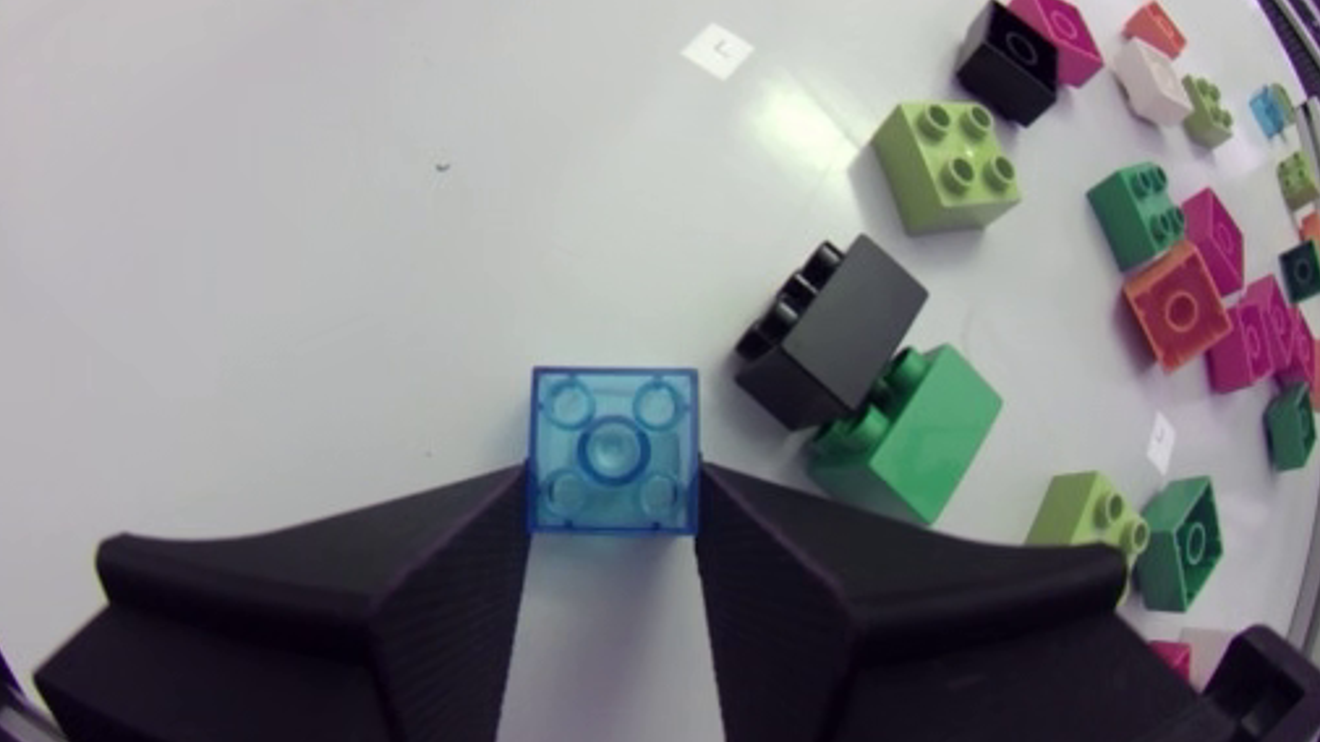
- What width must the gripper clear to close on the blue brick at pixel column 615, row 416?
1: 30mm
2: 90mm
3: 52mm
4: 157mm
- 1: 30mm
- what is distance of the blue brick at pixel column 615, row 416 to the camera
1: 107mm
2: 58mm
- 1: 107mm
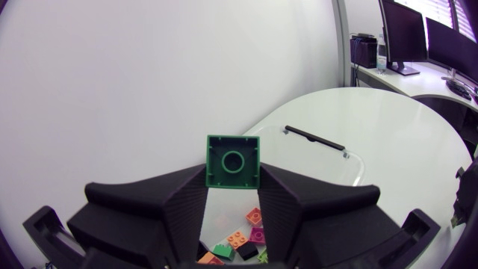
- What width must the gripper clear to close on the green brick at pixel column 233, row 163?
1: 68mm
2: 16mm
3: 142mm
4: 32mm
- 4: 32mm
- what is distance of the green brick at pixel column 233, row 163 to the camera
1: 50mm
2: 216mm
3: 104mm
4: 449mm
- 3: 104mm
